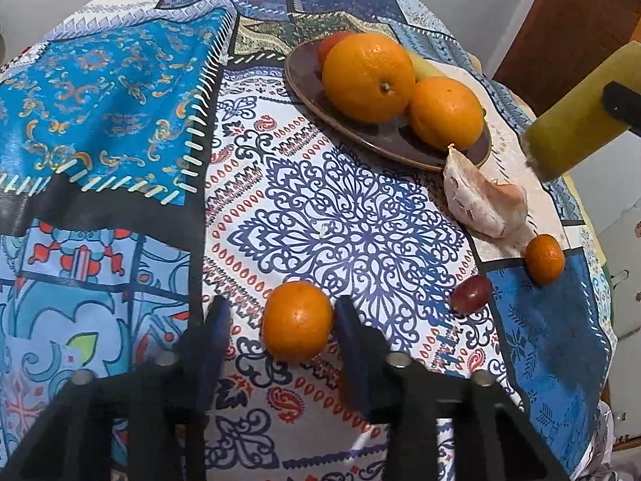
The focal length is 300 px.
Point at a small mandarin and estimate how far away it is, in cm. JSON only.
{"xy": [297, 321], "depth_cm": 10.9}
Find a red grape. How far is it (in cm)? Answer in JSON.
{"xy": [469, 293], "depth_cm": 13.6}
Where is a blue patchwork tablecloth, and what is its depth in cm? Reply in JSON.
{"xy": [91, 110], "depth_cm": 15.8}
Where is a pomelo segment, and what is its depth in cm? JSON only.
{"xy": [486, 202], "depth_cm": 15.8}
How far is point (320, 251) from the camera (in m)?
0.15
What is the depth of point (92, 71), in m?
0.17
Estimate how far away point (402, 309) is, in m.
0.14
